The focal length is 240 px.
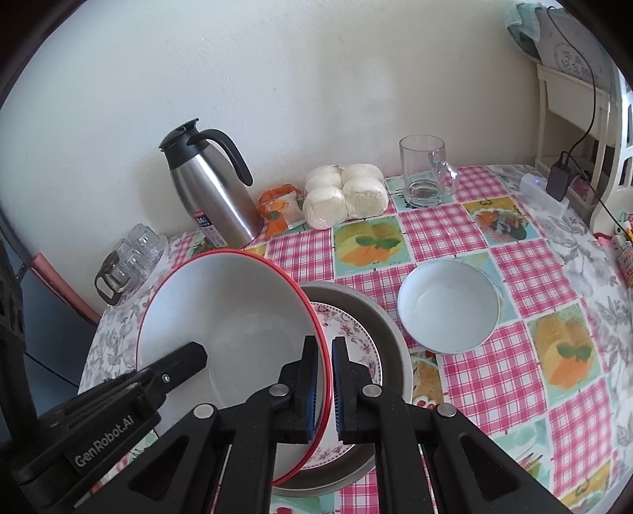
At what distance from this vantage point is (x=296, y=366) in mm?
96

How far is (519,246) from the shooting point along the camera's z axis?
0.928 ft

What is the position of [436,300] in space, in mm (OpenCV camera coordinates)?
(133, 25, 258)

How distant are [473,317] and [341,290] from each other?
0.153 metres

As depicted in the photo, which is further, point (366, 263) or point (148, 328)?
point (366, 263)

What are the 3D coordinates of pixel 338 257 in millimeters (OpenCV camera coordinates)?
(27, -33, 379)

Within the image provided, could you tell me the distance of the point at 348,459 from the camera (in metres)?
0.161

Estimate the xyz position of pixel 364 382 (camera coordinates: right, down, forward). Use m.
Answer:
(0.017, 0.039, 0.086)

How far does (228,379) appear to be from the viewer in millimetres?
146

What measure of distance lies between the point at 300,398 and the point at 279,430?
14 millimetres

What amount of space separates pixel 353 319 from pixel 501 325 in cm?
18.8

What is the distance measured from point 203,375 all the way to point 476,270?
28.1cm

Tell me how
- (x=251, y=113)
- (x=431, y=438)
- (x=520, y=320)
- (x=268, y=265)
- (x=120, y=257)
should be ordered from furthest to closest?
(x=120, y=257) → (x=251, y=113) → (x=520, y=320) → (x=268, y=265) → (x=431, y=438)

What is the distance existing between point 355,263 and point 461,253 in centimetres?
16.3

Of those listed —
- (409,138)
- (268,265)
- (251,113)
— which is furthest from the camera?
(251,113)

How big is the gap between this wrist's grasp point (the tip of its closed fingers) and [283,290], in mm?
40

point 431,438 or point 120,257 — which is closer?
point 431,438

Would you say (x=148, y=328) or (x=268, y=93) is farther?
(x=268, y=93)

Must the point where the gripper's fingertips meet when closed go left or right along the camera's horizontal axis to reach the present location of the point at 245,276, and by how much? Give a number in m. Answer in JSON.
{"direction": "left", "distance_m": 0.042}

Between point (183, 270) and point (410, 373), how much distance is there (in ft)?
0.614

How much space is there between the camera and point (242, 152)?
481mm

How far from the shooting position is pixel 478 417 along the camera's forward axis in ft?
0.602

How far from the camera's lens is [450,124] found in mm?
407

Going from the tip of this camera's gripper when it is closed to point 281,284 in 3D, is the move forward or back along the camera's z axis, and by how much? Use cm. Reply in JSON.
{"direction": "back", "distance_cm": 2.1}

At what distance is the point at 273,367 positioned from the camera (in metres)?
0.142

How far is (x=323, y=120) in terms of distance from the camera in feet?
1.412

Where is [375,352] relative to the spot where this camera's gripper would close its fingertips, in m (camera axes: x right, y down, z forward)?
(0.049, 0.031, 0.083)
